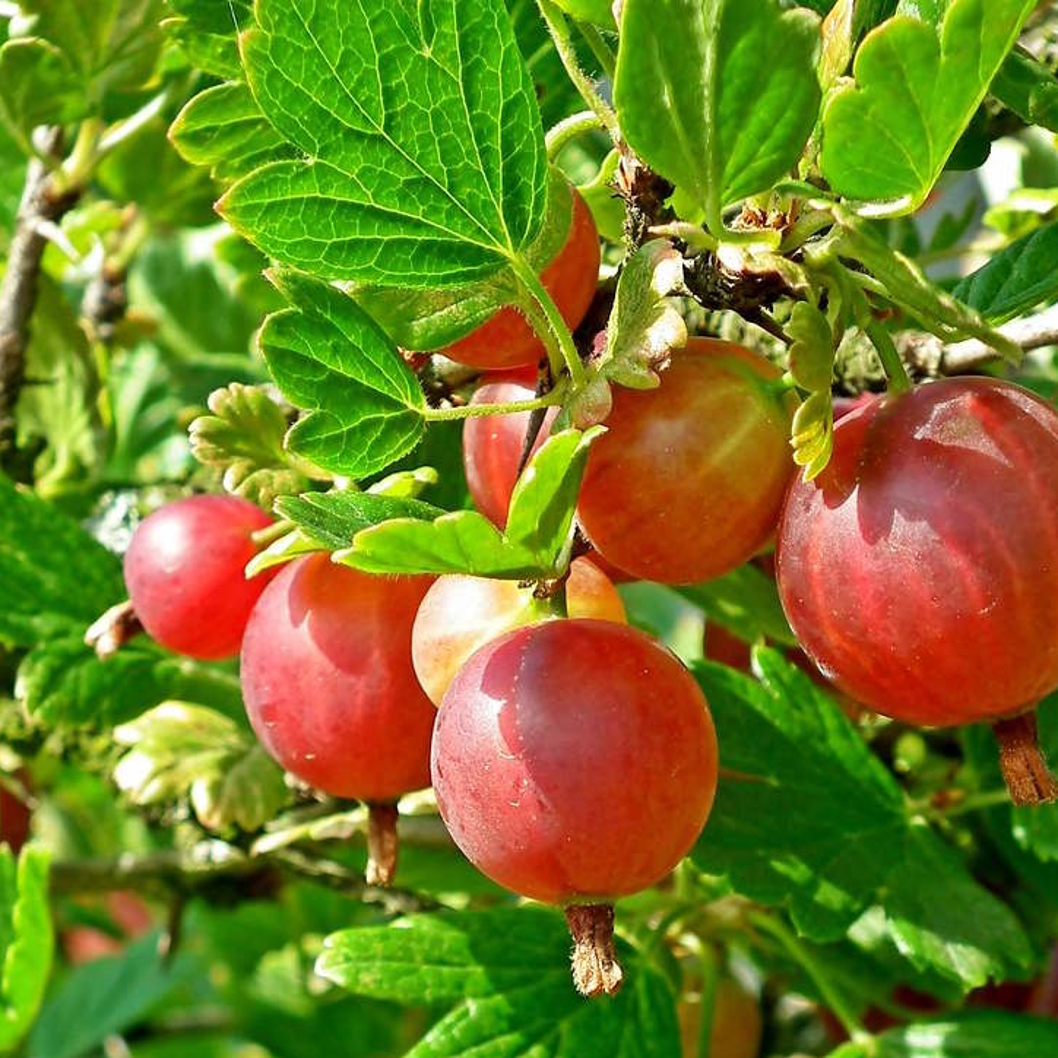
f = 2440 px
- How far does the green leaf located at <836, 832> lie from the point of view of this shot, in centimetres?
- Its depth is about 17.3 cm.
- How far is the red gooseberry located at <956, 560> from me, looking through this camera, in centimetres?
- I'd estimate 12.9 cm.
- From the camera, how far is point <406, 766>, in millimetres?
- 149 mm from the camera.
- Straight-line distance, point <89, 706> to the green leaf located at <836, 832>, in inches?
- Close to 2.2 in.
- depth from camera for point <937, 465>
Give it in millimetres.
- Depth: 130 mm.
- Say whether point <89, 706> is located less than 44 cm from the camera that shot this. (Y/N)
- Y
